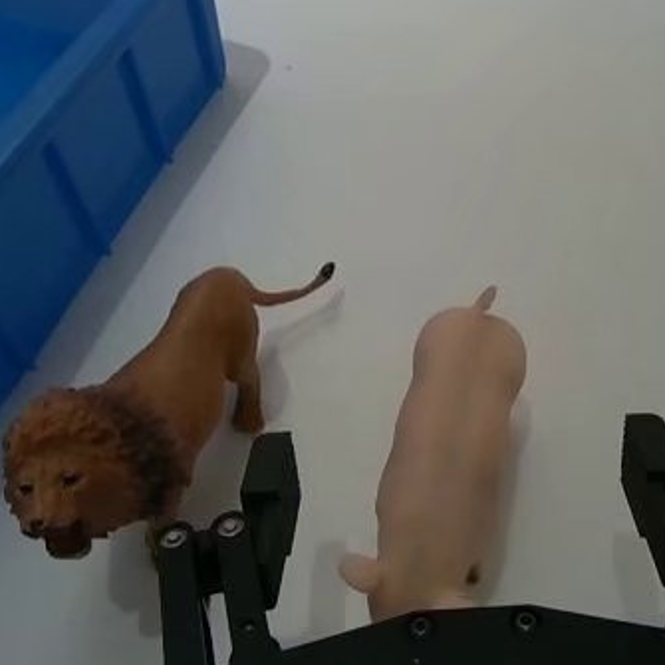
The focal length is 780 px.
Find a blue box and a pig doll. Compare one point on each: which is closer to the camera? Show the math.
Blue box: at (14, 56), depth: about 33.2 cm
Pig doll: at (451, 443), depth: about 18.5 cm
Depths: 18.5 < 33.2
Closer to the camera: pig doll
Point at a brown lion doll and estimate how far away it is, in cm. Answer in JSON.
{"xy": [98, 455], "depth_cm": 15.4}
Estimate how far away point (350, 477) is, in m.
0.221
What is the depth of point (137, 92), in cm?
26.3
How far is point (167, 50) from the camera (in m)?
0.278
